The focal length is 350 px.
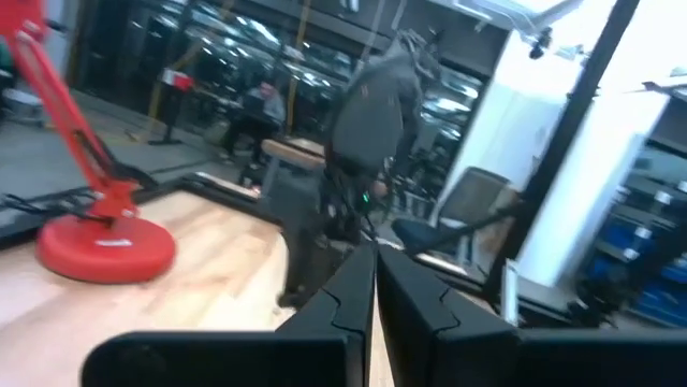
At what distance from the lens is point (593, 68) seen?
679 mm

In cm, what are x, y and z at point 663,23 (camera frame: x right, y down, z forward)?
(266.6, -145.5, 289.2)

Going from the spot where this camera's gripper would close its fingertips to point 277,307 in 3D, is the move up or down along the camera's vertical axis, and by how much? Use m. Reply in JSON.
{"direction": "down", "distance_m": 0.131}

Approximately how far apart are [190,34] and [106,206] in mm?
4199

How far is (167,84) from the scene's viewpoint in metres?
3.64

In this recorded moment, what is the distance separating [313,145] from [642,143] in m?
3.38

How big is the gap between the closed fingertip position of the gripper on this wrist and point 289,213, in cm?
22.0

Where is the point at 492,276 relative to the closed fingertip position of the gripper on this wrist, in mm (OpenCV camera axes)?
(316, 159, 662)

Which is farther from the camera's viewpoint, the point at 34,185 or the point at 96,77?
the point at 96,77

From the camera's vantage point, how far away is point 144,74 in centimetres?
399.0

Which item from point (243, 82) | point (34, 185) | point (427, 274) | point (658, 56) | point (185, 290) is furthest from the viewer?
point (243, 82)

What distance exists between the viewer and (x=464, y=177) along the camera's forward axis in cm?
267.4

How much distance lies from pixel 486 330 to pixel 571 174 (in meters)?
4.16

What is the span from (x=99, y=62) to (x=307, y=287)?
4892mm

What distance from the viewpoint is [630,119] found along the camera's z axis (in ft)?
11.04

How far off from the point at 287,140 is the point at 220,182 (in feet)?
4.89

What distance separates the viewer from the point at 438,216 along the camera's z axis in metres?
2.64

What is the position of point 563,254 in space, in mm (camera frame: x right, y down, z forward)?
(2276, 600, 3614)

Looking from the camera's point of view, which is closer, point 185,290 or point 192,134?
point 185,290

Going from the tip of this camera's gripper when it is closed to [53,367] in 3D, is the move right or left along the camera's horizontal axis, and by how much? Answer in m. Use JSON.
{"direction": "left", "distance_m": 0.246}

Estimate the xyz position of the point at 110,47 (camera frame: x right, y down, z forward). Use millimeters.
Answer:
(-2717, -1716, 3962)

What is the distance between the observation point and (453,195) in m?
2.67

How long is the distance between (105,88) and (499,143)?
4516mm

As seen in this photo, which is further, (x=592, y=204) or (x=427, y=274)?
(x=592, y=204)

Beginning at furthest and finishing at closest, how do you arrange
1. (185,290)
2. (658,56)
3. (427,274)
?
(658,56)
(185,290)
(427,274)

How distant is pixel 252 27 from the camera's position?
12.738ft

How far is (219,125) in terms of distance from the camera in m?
3.93
